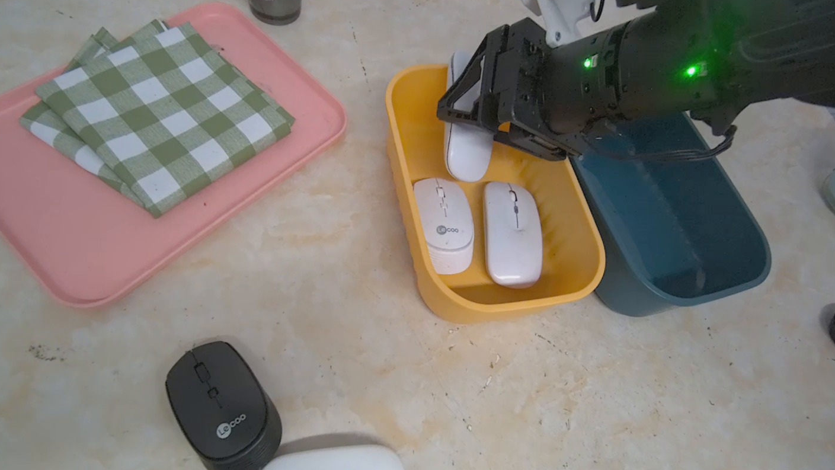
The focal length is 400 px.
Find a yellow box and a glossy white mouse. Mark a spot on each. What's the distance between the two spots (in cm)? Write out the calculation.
Yellow box: at (571, 258), depth ≈ 35.6 cm
Glossy white mouse: at (441, 198), depth ≈ 36.9 cm
Difference in the image plane ≈ 12.5 cm
Depth difference = 36.9 − 35.6 = 1.3 cm
Total distance = √(difference in the image plane² + depth difference²) = √(12.5² + 1.3²) = 12.6 cm
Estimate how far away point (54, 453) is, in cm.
27.0
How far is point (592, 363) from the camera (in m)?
0.364
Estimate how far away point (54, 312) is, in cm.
30.2
